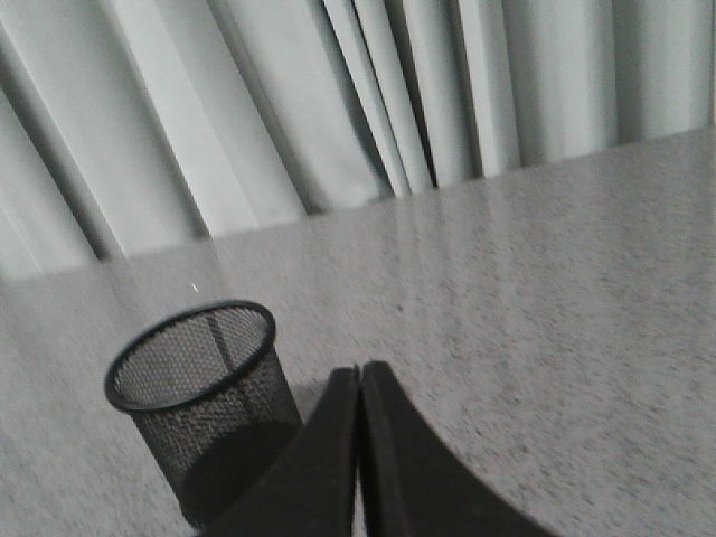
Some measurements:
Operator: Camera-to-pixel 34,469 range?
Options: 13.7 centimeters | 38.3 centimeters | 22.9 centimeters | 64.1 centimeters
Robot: 38.3 centimeters
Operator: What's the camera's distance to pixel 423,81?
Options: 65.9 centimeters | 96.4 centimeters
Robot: 65.9 centimeters
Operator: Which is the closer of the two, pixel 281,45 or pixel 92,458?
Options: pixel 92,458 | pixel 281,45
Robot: pixel 92,458
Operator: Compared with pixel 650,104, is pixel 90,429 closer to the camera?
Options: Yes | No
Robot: Yes
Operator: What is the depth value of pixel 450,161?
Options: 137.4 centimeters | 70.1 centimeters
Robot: 70.1 centimeters
